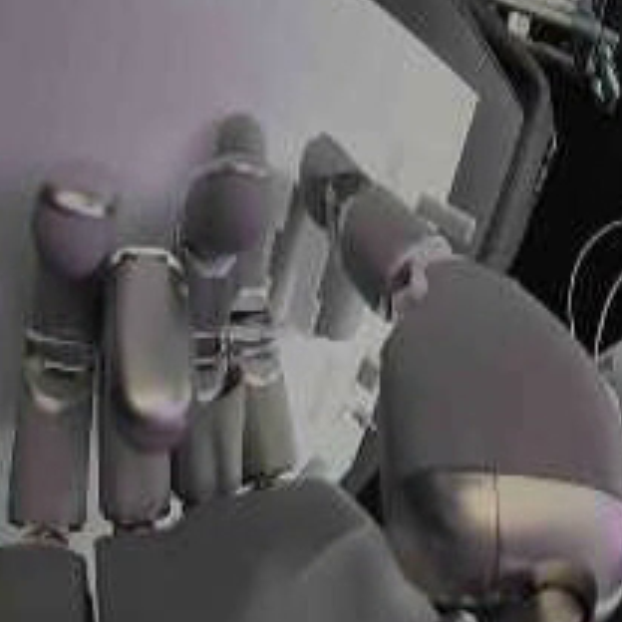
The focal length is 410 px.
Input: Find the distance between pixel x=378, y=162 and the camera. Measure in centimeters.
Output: 20.9 centimeters or so.
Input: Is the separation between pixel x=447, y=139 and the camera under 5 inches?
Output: no
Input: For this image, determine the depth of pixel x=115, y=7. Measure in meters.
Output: Close to 0.077 meters.
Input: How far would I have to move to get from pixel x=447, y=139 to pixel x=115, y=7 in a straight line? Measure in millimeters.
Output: Around 269 millimeters.
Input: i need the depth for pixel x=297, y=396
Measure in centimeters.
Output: About 25.3 centimeters from the camera.
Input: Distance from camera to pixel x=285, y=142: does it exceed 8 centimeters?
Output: yes
